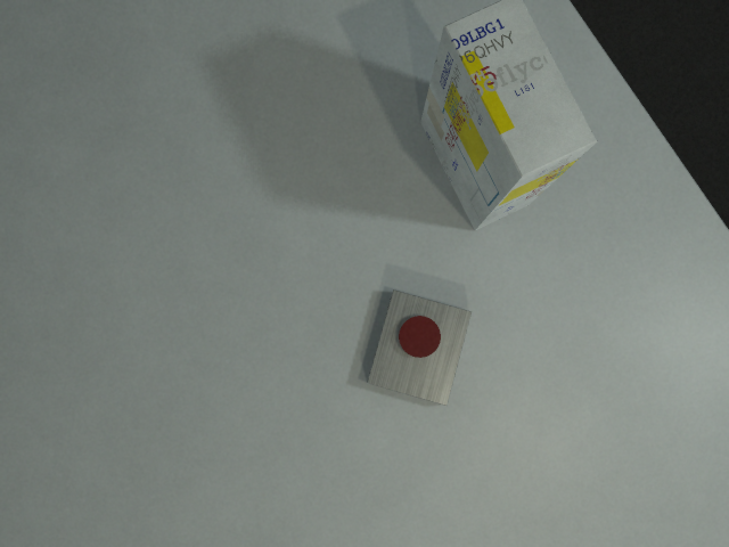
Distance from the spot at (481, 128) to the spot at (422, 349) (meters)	0.176 m
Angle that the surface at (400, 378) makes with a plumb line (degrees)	90°
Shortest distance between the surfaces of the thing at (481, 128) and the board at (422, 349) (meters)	0.063 m
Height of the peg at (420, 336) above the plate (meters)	0.008 m
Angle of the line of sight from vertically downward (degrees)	7°
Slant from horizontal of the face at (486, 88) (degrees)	0°
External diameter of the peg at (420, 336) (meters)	0.031 m
